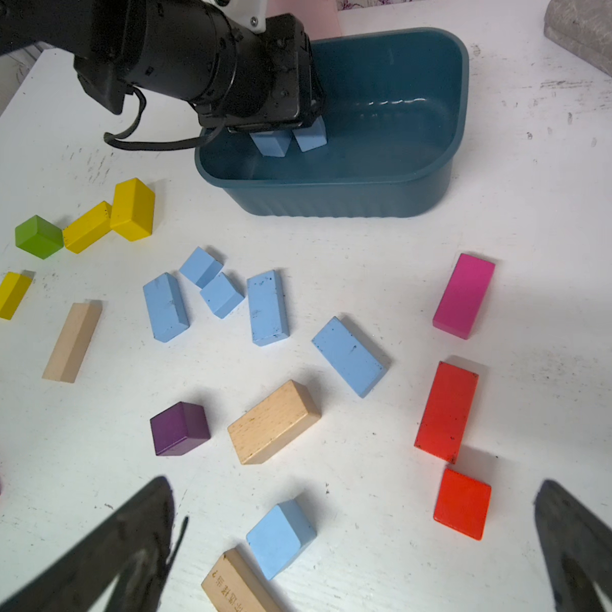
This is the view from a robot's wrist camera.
**Advance the TCP 18 centimeters along its approach direction: would it remain short of the sixth blue block @ column 281, row 538? Answer in JSON.**
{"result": false}

**you need to point at the sixth blue block @ column 281, row 538 - up or down in your camera picture? Answer in JSON.**
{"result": "down"}

**Left of the end effector or right of it, where's the sixth blue block @ column 281, row 538? Answer in JSON.**
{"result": "left"}

